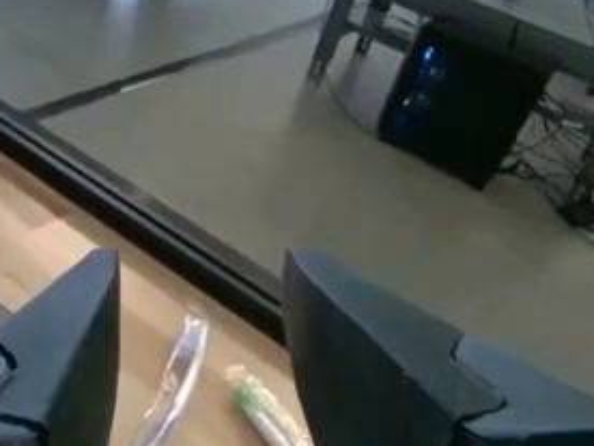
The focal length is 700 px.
Is the spot at [220, 35] further back in the scene than the spot at [461, 391]? Answer in JSON. Answer: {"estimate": true}
Distance between the spot at [171, 307] and the spot at [366, 113] please
[meters] Answer in JSON. Answer: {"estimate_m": 2.64}
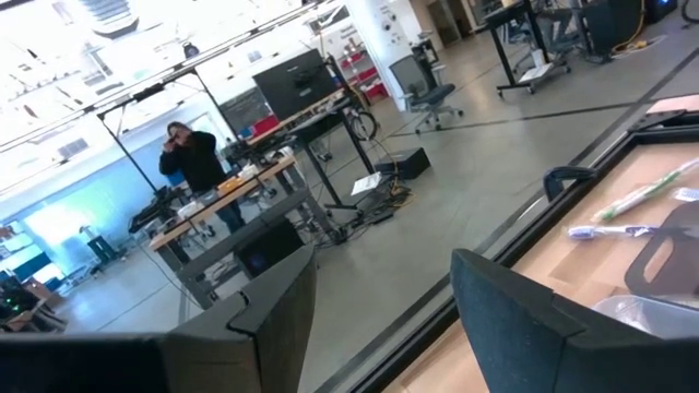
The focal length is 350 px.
Is the spot at [257, 163] further back in the scene than the spot at [407, 286]? Answer in JSON. Answer: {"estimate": true}
Distance between the spot at [276, 149] and the spot at [407, 286] please
[meters] Answer in JSON. Answer: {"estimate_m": 1.80}
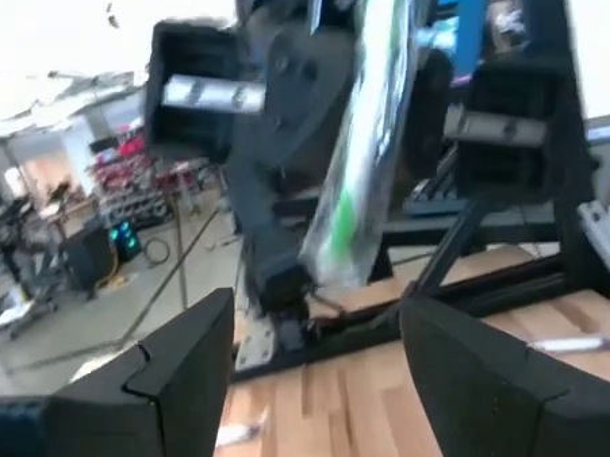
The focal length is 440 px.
Is the spot at [591, 268] further back in the scene than the spot at [20, 271]? Answer in JSON. Answer: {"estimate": false}
Distance between the spot at [591, 268] and the spot at [20, 271] please
[meters] Answer in JSON. Answer: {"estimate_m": 4.69}
